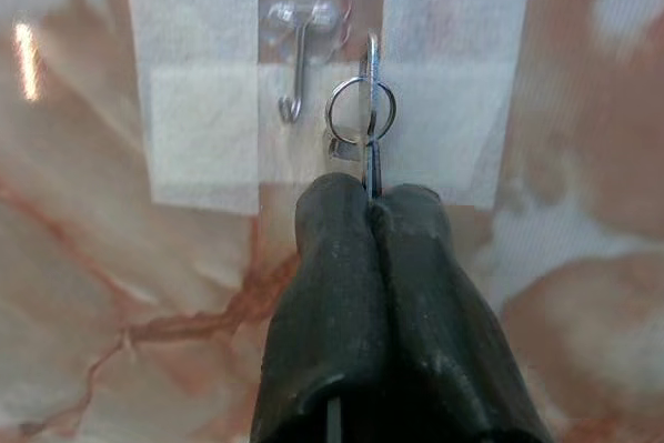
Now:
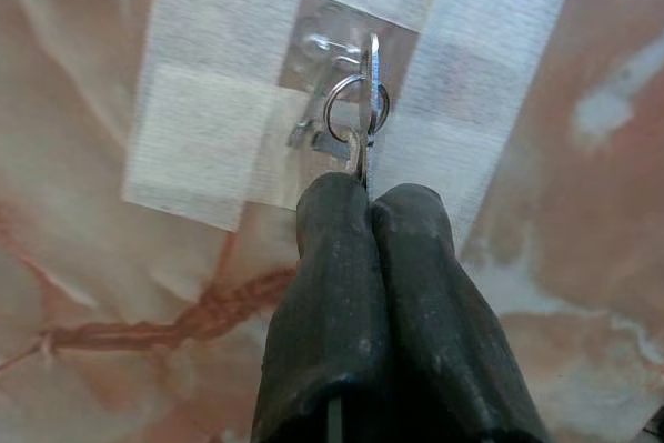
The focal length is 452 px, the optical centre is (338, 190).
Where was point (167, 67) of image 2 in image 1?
[158, 70]
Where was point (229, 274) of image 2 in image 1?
[263, 257]
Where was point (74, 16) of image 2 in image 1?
[73, 42]
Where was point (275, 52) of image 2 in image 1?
[248, 31]
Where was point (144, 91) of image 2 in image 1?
[145, 97]
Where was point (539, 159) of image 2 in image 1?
[560, 79]
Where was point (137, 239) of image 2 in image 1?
[175, 236]
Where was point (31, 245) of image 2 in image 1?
[93, 255]
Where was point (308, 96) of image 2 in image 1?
[288, 67]
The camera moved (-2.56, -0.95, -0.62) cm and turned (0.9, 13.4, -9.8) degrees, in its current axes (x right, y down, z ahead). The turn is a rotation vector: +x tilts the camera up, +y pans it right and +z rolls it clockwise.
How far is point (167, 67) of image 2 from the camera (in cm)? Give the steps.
Same point in image 1: (158, 70)
Lens distortion: small
Corrected for the turn = (158, 70) rotated by (-0.9, -13.4, 9.8) degrees = (49, 21)
Disparity in x = 49 - 167 = -118 px
Pixels from centre = 49 - 338 = -289 px
Depth = (focal length * move right - pixels from centre * move ahead) / disparity = (452 * (-2.56) - (-289) * (-0.62)) / (-118) = (-1157.12 - 179.18) / (-118) = -1336.3 / (-118) = 11.3 cm
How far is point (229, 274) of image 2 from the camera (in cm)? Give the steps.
Same point in image 1: (263, 257)
Lens distortion: small
Corrected for the turn = (263, 257) rotated by (-0.9, -13.4, 9.8) degrees = (136, 245)
Disparity in x = 136 - 229 = -93 px
Pixels from centre = 136 - 338 = -202 px
Depth = (focal length * move right - pixels from centre * move ahead) / disparity = (452 * (-2.56) - (-202) * (-0.62)) / (-93) = (-1157.12 - 125.24) / (-93) = -1282.36 / (-93) = 13.8 cm
